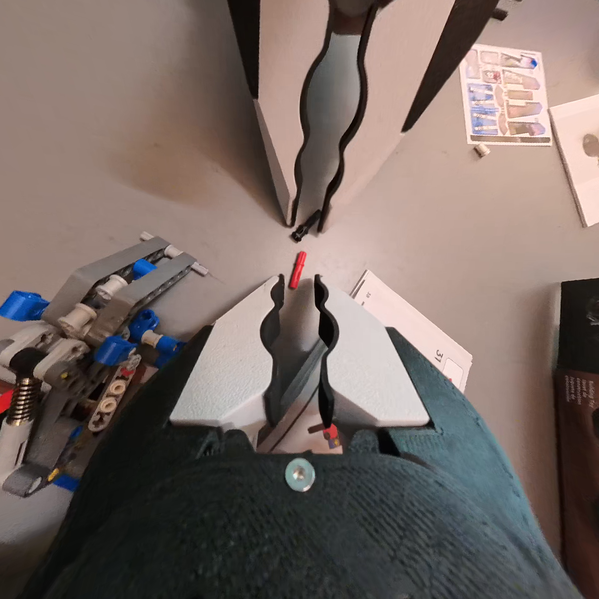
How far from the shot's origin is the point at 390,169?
0.18 m

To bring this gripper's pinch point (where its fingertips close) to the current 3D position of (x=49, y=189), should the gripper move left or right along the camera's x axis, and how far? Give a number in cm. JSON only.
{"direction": "left", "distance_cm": 13.1}

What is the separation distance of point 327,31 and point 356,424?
13.3 cm

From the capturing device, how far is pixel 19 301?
8.2cm

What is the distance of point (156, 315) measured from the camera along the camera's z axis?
12.7 centimetres

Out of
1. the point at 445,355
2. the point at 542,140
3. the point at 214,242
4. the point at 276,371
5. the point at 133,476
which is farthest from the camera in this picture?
the point at 542,140

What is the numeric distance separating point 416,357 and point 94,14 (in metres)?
0.24

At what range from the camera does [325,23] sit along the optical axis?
0.09 meters

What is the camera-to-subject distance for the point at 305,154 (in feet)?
0.54

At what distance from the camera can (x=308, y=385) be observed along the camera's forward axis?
0.460 ft

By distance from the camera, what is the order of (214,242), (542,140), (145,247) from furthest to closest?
(542,140) > (214,242) > (145,247)

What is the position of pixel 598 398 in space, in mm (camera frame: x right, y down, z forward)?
(208, 69, 175)

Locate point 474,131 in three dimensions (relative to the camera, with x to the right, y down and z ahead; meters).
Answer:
(0.135, -0.130, 0.194)

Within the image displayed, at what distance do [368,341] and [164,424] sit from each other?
65mm

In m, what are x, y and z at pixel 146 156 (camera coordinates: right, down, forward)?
(-0.087, -0.081, 0.143)

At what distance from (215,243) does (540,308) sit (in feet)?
0.83

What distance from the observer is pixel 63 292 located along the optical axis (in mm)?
92

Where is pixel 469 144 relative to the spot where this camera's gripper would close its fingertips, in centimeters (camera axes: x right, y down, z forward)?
(13.0, -10.4, 4.0)

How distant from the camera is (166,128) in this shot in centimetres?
14.6

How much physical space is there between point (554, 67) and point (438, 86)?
22.8 cm

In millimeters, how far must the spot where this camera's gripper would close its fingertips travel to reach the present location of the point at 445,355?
119

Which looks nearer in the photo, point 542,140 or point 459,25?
point 459,25

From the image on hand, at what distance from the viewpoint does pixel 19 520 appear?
0.12m

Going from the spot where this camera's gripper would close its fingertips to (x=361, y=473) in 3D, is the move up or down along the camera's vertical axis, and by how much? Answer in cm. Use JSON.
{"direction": "down", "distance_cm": 4.9}

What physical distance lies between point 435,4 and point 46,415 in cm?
20.5

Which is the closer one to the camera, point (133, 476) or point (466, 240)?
point (133, 476)

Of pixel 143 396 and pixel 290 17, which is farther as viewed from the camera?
pixel 290 17
